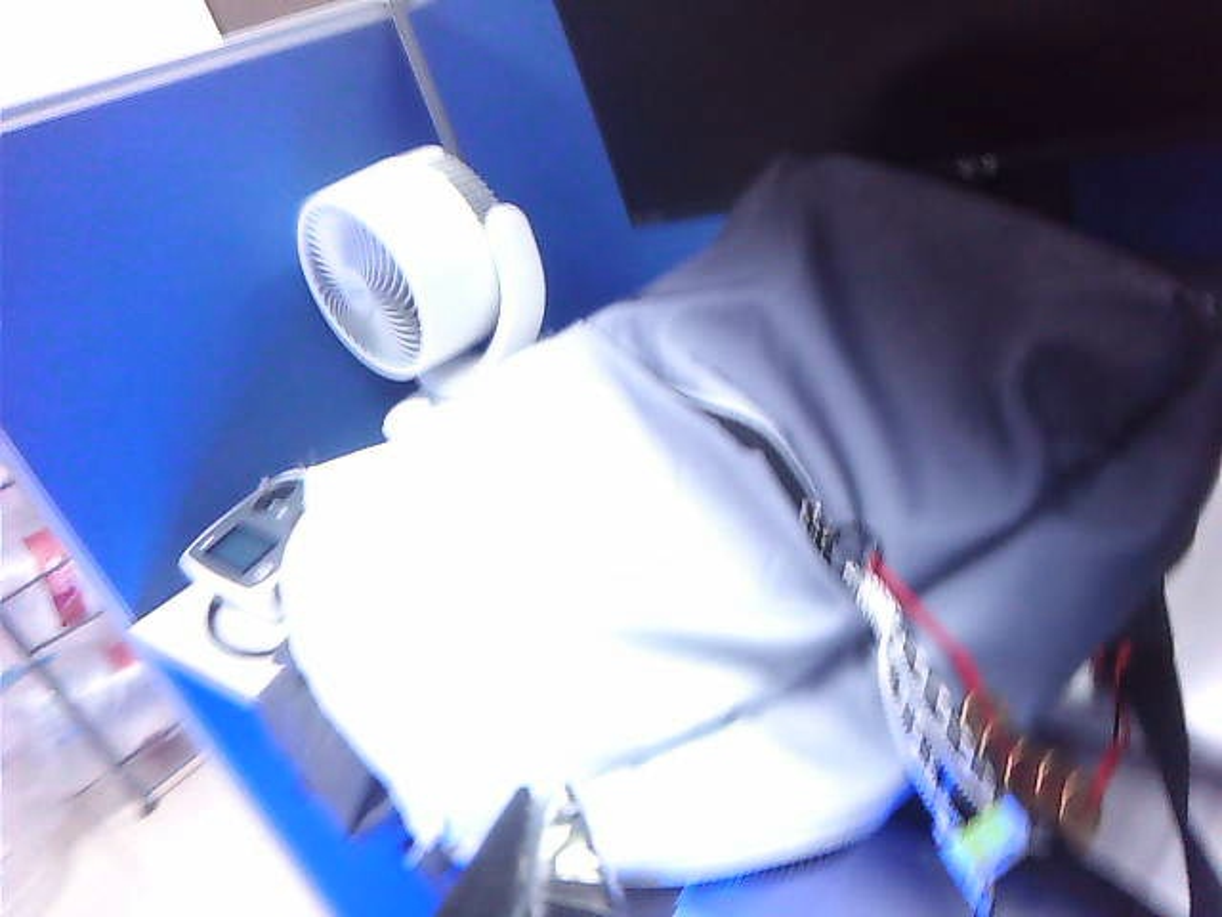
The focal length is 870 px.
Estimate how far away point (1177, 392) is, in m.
0.345
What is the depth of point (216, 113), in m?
0.894
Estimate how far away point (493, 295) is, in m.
0.911
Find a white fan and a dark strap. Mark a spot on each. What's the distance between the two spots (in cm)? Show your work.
White fan: at (422, 266), depth ≈ 84.1 cm
Dark strap: at (1152, 682), depth ≈ 36.1 cm
Difference in the image plane ≈ 49.6 cm
Depth difference = 84.1 - 36.1 = 48.0 cm
Straight-line distance = √(difference in the image plane² + depth difference²) = √(49.6² + 48.0²) = 69.0 cm
